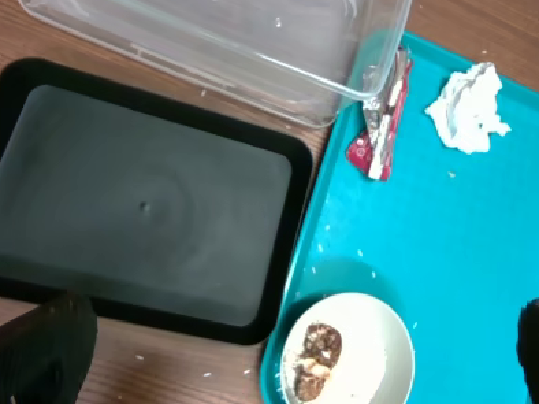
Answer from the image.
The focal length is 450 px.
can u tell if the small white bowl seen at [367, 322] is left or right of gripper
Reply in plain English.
For alignment with the small white bowl seen at [367, 322], the direction of travel is right.
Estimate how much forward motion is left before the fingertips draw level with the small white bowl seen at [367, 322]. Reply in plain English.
The approach-axis offset between the TCP and the small white bowl seen at [367, 322] is 23 cm.
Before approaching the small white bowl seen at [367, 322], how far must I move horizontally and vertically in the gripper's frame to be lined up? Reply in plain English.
The alignment correction needed for the small white bowl seen at [367, 322] in the gripper's frame is 5 cm right and 24 cm down.
